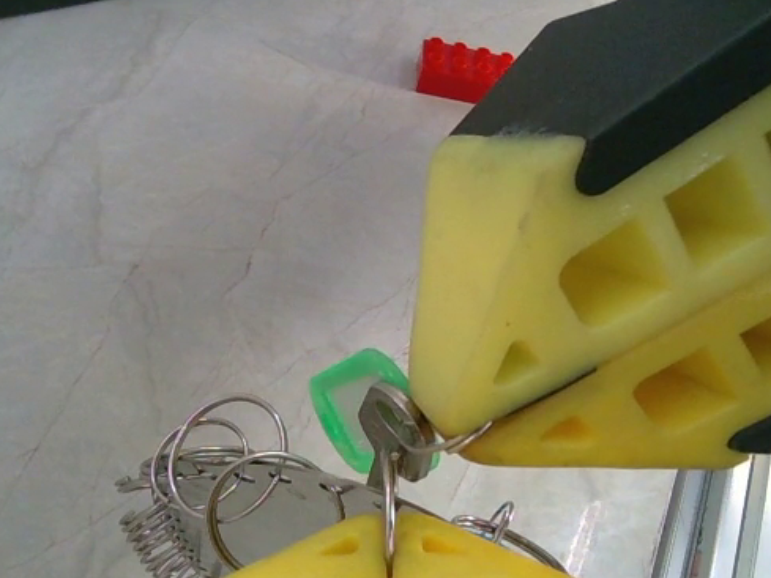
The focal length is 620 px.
(1) Is the gripper currently to the right of the red toy brick, so that it must move left?
Solution: No.
(2) What is the vertical displacement of the red toy brick from the gripper axis in the gripper's frame (cm)?
Solution: Up 4.1 centimetres.
(3) Forward gap along the tool axis between gripper tips and the red toy brick (cm)?
Solution: 36.0 centimetres.
